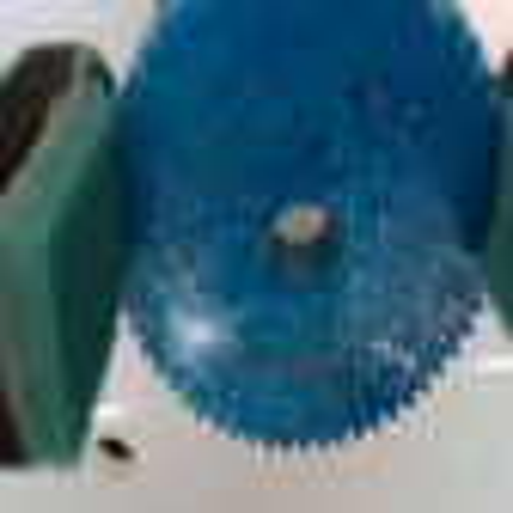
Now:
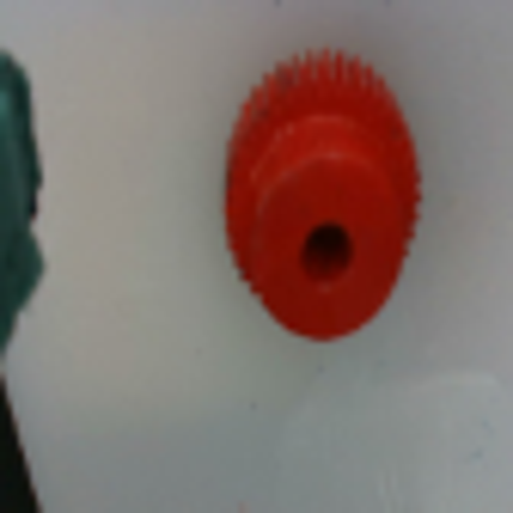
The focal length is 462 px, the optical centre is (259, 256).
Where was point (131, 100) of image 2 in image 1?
out of view
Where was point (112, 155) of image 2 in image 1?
out of view
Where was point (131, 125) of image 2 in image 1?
out of view
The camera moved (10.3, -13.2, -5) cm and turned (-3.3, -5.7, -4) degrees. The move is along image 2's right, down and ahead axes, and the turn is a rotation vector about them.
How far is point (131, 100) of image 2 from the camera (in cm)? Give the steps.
Same point in image 1: out of view, so can't triangulate
Depth by eye ≈ 21.8 cm
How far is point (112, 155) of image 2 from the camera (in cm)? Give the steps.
Same point in image 1: out of view, so can't triangulate
Depth by eye ≈ 22.7 cm
